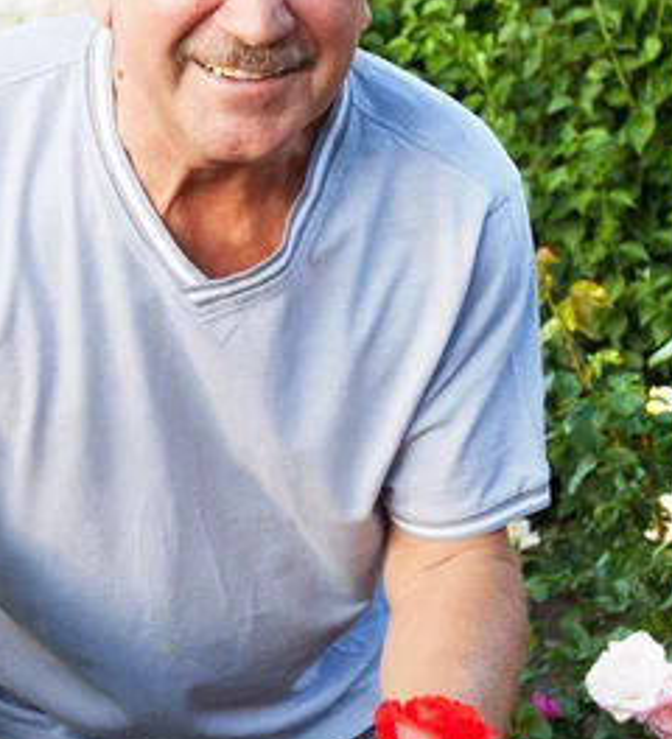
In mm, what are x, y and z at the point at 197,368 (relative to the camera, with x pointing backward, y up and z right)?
(-1946, 1, -124)

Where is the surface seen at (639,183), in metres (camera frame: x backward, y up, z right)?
(-4.25, 0.35, 0.58)

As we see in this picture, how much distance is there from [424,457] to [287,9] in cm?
44

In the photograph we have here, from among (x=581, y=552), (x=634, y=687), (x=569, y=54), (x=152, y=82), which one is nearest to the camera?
(x=152, y=82)

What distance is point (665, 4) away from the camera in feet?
13.8

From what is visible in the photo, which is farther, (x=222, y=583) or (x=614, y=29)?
(x=614, y=29)

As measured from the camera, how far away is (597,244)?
13.9 ft

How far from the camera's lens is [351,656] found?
2165 mm

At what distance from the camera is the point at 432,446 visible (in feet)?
6.52

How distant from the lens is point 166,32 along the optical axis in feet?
5.89

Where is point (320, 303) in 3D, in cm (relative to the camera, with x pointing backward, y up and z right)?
(-196, 6, -1)

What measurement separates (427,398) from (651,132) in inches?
90.3

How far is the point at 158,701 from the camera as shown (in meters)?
2.05

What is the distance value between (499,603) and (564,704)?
87cm

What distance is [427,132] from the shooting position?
80.0 inches

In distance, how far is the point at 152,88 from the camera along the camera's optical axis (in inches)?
72.8

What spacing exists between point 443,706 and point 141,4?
0.72 meters

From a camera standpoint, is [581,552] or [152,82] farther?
[581,552]

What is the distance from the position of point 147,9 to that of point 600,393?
1358 millimetres

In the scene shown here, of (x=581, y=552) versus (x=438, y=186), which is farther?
(x=581, y=552)

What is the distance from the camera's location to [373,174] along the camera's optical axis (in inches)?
78.5

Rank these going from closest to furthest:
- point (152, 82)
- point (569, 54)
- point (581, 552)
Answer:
point (152, 82), point (581, 552), point (569, 54)

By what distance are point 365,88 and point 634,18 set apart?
2275 millimetres
